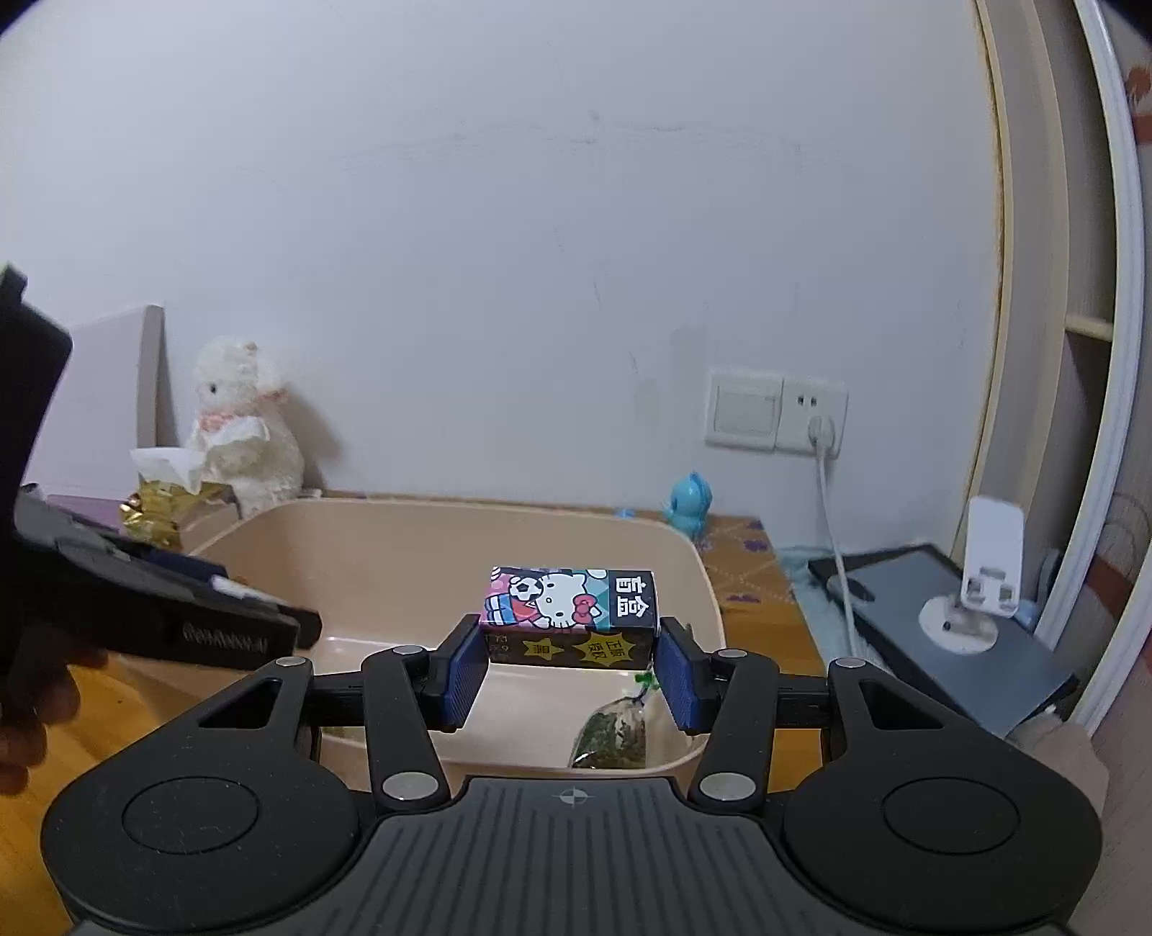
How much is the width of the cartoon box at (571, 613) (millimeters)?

26 mm.

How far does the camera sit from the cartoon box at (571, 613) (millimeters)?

135 mm.

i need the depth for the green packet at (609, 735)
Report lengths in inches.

10.6 in.

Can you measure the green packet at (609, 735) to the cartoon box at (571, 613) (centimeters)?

16.7 cm.

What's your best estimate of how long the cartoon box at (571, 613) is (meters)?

0.045 m.

